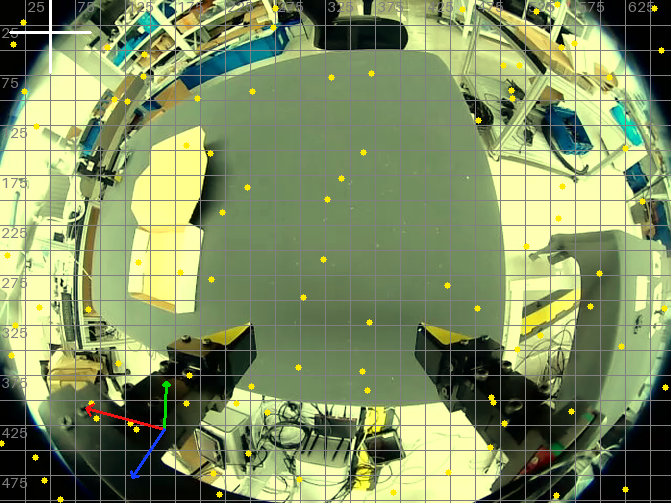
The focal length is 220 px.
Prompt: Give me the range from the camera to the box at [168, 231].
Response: 33.6 cm.

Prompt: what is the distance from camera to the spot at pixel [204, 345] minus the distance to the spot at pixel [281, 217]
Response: -23.3 cm.

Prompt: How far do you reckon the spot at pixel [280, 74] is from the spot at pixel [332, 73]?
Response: 13.0 cm.

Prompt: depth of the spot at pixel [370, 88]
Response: 32.2 cm.

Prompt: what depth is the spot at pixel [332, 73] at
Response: 34.4 cm.

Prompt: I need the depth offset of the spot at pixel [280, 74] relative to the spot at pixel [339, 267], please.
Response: 9.2 cm.

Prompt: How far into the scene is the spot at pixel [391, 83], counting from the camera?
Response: 31.7 cm.

